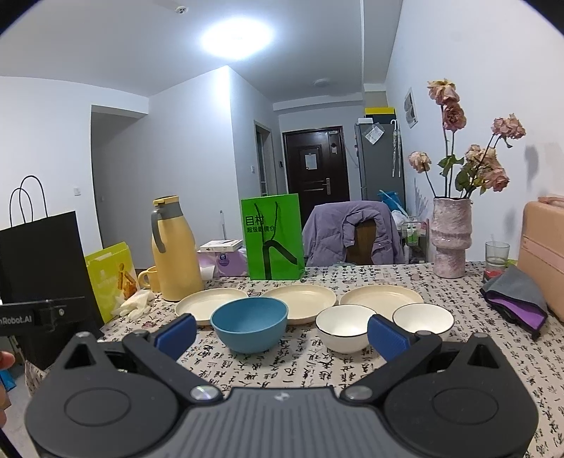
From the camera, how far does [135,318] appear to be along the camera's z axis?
0.640 meters

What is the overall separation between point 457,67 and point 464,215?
3.265 feet

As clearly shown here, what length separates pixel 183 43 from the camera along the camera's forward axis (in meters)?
1.953

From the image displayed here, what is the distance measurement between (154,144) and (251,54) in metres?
1.824

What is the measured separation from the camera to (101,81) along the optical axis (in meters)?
2.135

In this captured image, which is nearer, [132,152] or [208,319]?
[208,319]

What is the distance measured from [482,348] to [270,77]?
4.176 meters

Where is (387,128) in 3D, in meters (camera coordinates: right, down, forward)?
(1.317, -1.585, 2.826)

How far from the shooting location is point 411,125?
6.891 feet

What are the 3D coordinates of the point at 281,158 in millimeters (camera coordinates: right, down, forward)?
(-25, -1894, 4914)

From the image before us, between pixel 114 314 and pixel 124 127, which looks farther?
pixel 124 127

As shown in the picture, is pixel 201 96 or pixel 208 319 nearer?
pixel 208 319

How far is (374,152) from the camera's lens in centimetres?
296.5

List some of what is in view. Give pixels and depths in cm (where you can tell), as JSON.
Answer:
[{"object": "pink case", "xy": [545, 250]}, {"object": "grey-purple cloth", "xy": [518, 299]}, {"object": "blue bowl", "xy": [249, 322], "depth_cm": 54.1}, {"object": "glass", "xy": [497, 255]}]

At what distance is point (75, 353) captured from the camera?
0.198 ft

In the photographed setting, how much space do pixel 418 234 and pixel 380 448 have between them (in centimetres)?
230.8

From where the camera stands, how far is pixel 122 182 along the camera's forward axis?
3485 millimetres

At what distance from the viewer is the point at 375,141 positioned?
2916 mm
